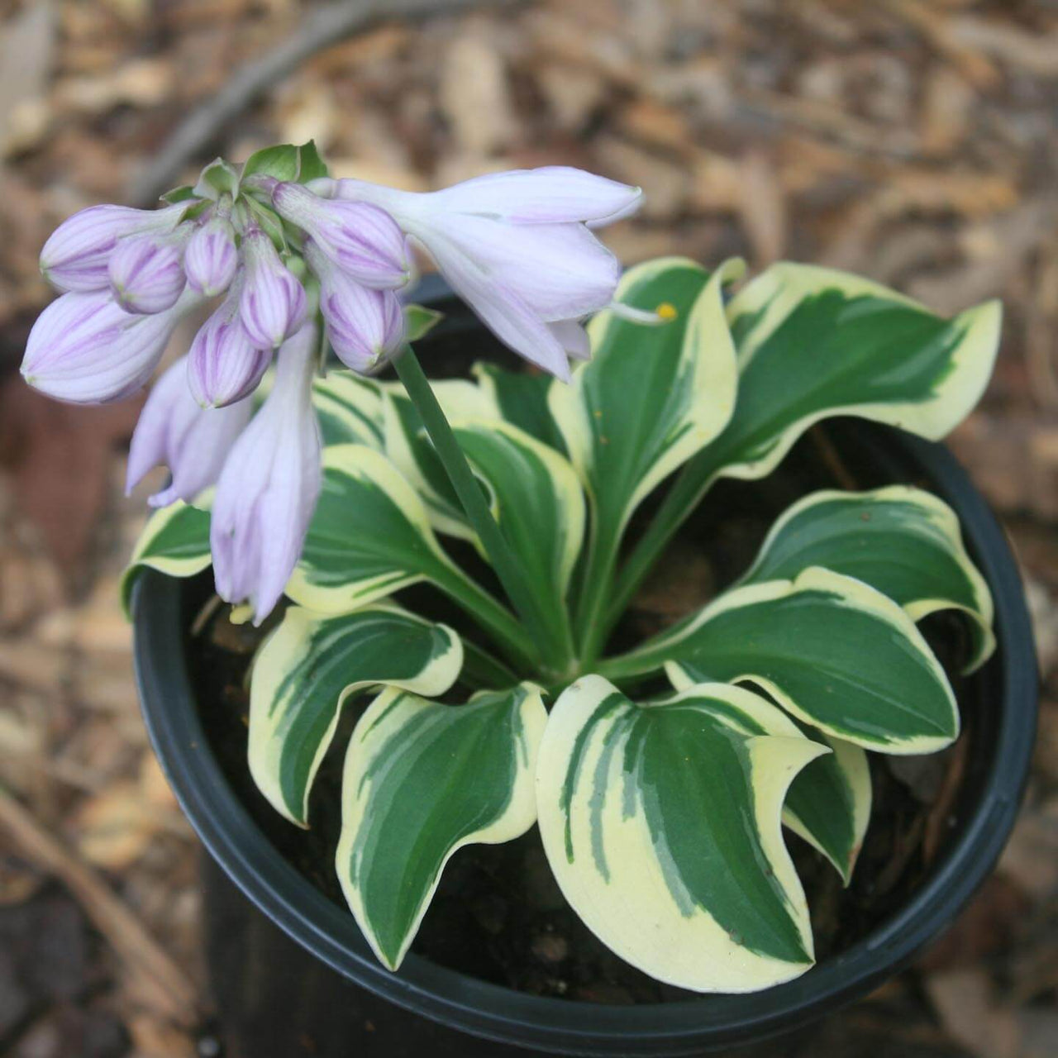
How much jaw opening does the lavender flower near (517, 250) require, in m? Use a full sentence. A gripper closing on the lavender flower near (517, 250) needs an opening of about 0.024 m.
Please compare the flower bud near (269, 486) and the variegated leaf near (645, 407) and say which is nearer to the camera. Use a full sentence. When the flower bud near (269, 486) and the variegated leaf near (645, 407) are compared by distance to the camera, the closer is the flower bud.
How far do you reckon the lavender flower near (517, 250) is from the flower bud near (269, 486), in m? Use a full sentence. The flower bud near (269, 486) lies at a distance from the lavender flower near (517, 250) of about 0.050 m.
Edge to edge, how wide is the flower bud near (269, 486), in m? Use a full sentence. To fit around the flower bud near (269, 486), the fingers should spread 0.015 m.
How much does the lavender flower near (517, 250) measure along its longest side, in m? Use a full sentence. Physically, the lavender flower near (517, 250) is about 0.045 m in length.
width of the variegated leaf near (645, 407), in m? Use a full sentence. A grasp on the variegated leaf near (645, 407) requires a jaw opening of about 0.035 m.
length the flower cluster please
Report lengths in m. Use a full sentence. The longest side of the flower cluster is approximately 0.087 m.
